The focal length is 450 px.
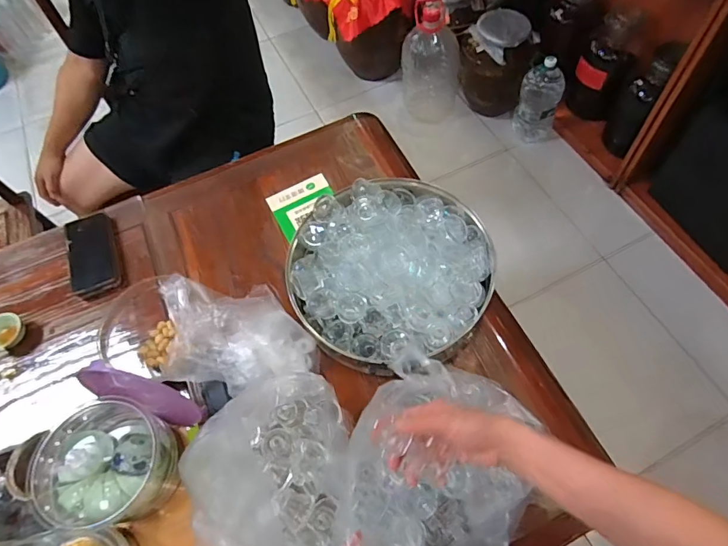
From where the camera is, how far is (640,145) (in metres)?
1.376

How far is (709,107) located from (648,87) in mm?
235

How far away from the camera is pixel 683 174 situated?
4.275 feet

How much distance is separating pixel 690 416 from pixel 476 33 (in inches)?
55.54

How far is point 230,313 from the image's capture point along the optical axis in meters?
0.592

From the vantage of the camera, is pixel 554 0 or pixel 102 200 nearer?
pixel 102 200

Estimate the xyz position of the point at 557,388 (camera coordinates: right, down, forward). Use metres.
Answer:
(0.298, 0.177, 0.672)

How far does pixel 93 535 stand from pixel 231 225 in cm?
50.2

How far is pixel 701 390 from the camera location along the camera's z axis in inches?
49.95

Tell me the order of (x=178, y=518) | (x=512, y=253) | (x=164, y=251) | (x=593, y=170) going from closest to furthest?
(x=178, y=518) → (x=164, y=251) → (x=593, y=170) → (x=512, y=253)

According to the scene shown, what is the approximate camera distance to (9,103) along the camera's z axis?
2.076m

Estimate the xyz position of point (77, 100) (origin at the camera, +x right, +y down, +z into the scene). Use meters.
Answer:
(-0.709, -0.428, 1.172)

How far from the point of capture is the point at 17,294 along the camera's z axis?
0.829 metres

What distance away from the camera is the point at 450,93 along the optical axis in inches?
68.45

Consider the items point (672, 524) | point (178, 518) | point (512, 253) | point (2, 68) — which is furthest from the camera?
point (2, 68)

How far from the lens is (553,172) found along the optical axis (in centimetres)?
158.9

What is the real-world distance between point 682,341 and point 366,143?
1196 millimetres

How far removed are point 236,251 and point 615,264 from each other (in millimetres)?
1242

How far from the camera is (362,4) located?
1599mm

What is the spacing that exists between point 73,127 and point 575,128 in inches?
64.02

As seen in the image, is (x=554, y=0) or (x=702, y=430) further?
(x=554, y=0)

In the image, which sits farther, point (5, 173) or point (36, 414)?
point (5, 173)

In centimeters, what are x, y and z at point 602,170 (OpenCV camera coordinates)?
(86.9, -37.1, 158.7)
